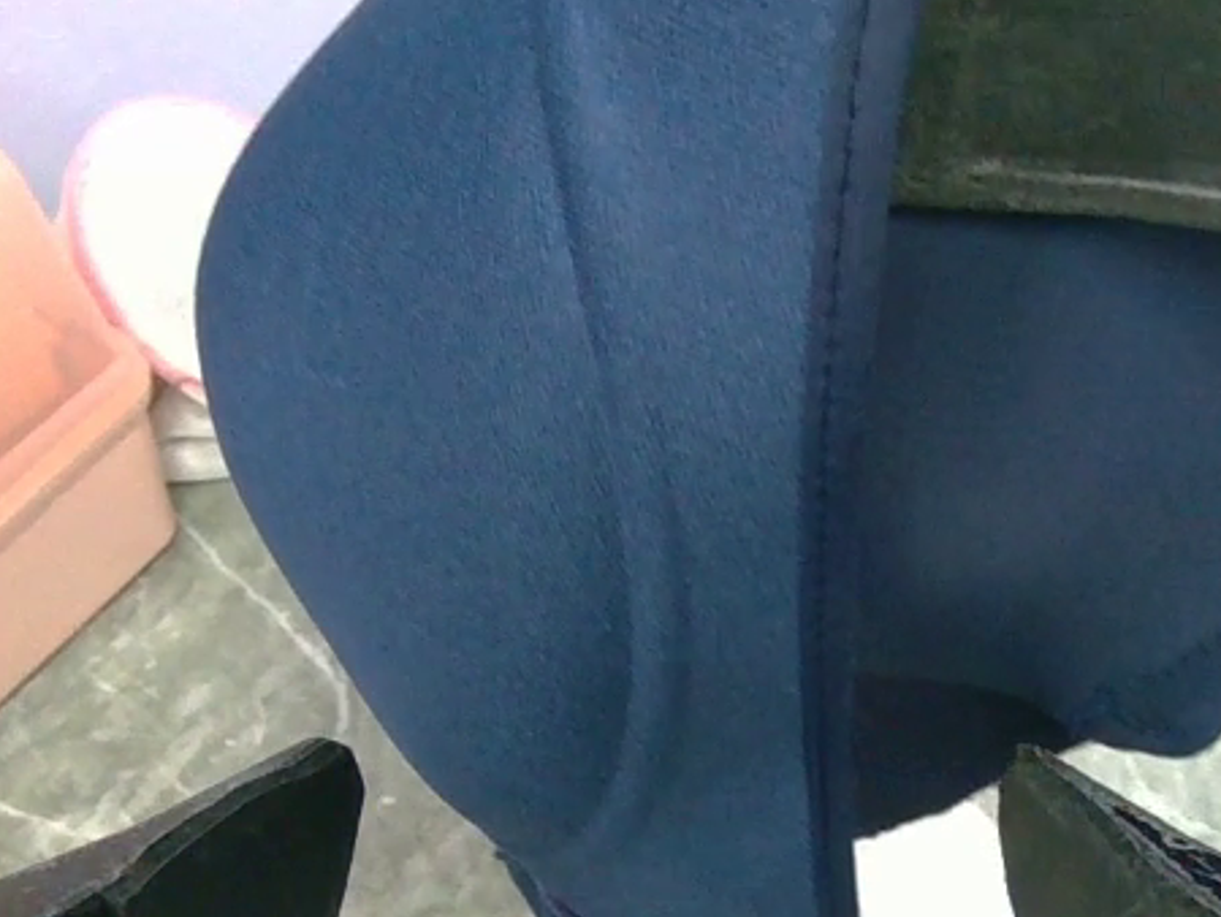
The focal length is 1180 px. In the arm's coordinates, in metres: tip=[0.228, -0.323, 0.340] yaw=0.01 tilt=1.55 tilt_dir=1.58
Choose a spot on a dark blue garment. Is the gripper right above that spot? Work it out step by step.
Dark blue garment: pixel (785, 492)
Where the gripper would land: (673, 765)
Offset right in the picture ≈ 0.007 m
Offset up in the picture ≈ -0.008 m (measured in the arm's xy plane; from this camera angle, the point appears above the landing spot)
Picture right, in the arm's axes = (cos(yaw), sin(yaw)) = (cos(0.01), sin(0.01)) = (1.000, 0.010)
Picture up, in the arm's axes = (-sin(yaw), cos(yaw)) = (-0.010, 1.000)
Move = offset right · picture right + offset up · picture up = 0.007 · (1.000, 0.010) + (-0.008) · (-0.010, 1.000) = (0.007, -0.008) m
Target = tip + move = (0.228, -0.323) + (0.007, -0.008) = (0.235, -0.331) m
Length of the move = √(0.007² + (-0.008)²) = 0.011 m
Lined up (within 0.02 m)? 0.011 < 0.02, so yes
